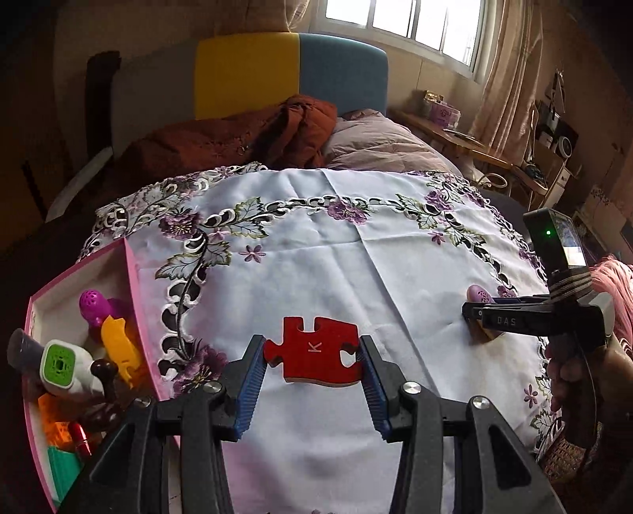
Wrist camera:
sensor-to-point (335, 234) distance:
29.9 centimeters
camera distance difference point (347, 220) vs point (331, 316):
9.9 centimeters
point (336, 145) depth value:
58.2 centimeters
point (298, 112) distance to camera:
55.0 centimeters
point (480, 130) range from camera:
106.0 centimeters
